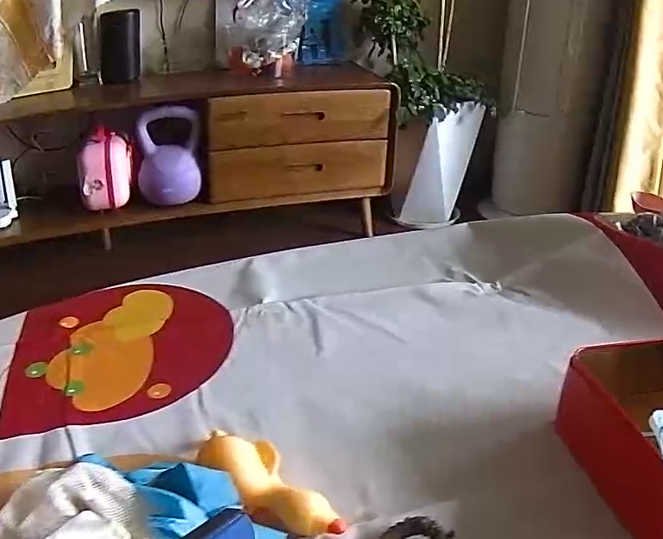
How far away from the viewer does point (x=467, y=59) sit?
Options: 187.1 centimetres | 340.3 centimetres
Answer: 187.1 centimetres
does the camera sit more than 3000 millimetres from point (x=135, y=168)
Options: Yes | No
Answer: No
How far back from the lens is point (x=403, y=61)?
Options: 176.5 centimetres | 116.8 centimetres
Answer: 176.5 centimetres
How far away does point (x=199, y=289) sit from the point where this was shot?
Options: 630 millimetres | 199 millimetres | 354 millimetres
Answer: 630 millimetres
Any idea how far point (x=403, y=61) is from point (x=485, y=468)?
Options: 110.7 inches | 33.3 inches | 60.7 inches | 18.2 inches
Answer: 60.7 inches
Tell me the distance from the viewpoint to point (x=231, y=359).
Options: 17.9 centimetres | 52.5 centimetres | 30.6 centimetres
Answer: 52.5 centimetres
